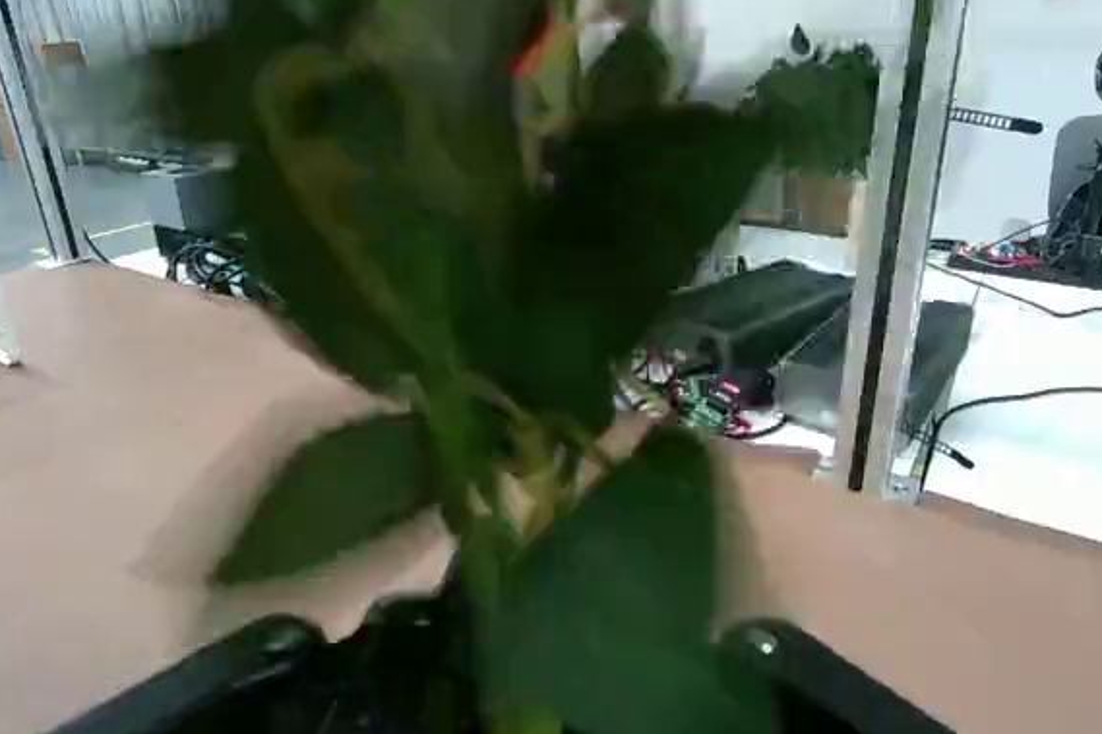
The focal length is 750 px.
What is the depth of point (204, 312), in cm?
93.4
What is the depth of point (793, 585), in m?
0.47
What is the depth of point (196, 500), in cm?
56.7
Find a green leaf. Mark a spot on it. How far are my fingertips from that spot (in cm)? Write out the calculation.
Where the fingertips would meet: at (548, 556), depth ≈ 15.6 cm
Green leaf: at (599, 636), depth ≈ 9.8 cm
Ahead = object depth − fingertip depth = 9.8 − 15.6 = -5.8 cm
Right of the fingertips ≈ 1.0 cm
Down from the fingertips ≈ -0.8 cm
Straight-line distance = √(ahead² + right² + down²) = √((-5.8)² + 1.0² + (-0.8)²) = 5.9 cm
